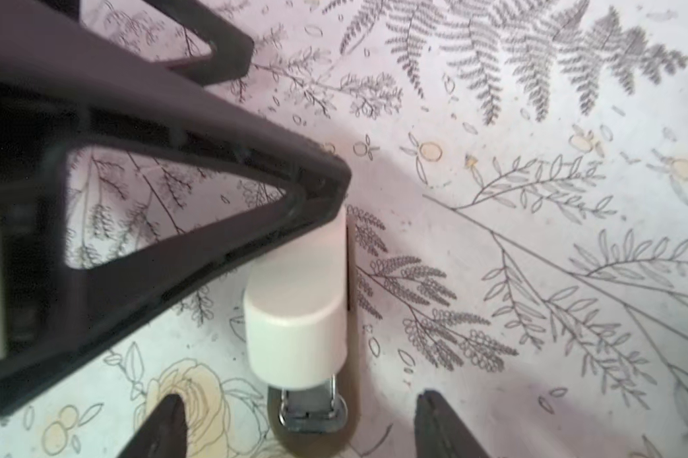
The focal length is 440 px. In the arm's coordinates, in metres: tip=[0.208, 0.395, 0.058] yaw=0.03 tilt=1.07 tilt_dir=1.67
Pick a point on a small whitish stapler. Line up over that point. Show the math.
Small whitish stapler: at (296, 323)
Going straight down, the gripper lands at: (313, 437)
Error right in the image: about 0.001 m
Error up in the image: about 0.018 m
Image right, in the arm's axes = (cos(yaw), sin(yaw)) = (cos(0.03), sin(0.03)) = (1.000, 0.030)
Image up, in the arm's axes = (-sin(yaw), cos(yaw)) = (-0.030, 1.000)
Move = error right * image right + error up * image up = 0.001 * (1.000, 0.030) + 0.018 * (-0.030, 1.000) = (0.000, 0.018) m
Goal = tip + move = (0.208, 0.395) + (0.000, 0.018) = (0.208, 0.413) m
Length of the move = sqrt(0.000^2 + 0.018^2) = 0.018 m
Lined up before the move (within 0.02 m)? 0.018 < 0.02, so yes
